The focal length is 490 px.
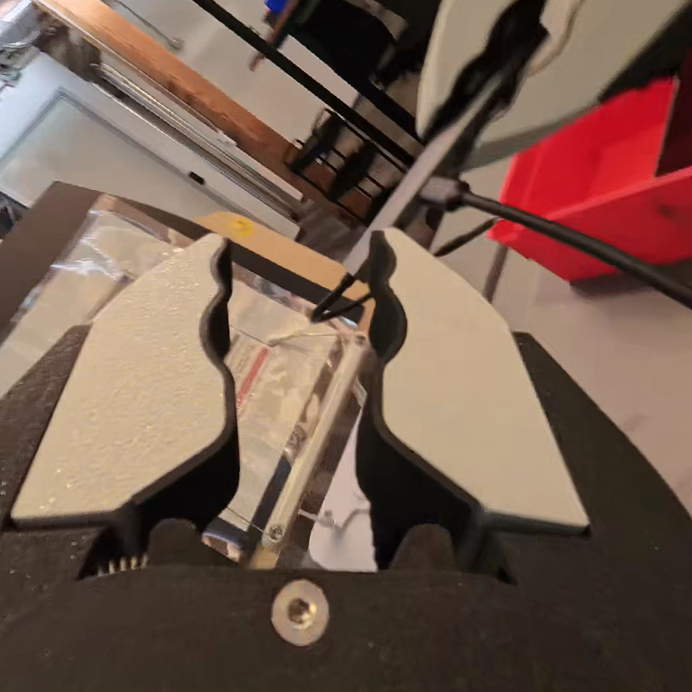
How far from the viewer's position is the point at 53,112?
3.551m

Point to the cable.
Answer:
(640, 273)

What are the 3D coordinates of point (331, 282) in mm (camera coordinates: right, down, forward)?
(-19, -76, 530)

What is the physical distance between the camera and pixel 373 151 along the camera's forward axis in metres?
2.568

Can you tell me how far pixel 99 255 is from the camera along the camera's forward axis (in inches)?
18.60

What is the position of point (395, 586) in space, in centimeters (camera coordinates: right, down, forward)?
(0.5, 2.4, 5.7)

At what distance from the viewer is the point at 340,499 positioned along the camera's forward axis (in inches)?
24.98

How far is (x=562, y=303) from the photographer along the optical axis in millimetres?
509

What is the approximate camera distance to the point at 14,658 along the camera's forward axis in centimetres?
4.9

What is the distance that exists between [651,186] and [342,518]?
1.518 ft

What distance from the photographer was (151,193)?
3.931 m

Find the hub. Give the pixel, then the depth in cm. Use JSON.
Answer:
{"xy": [412, 185], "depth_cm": 19.1}

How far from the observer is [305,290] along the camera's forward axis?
0.521 m
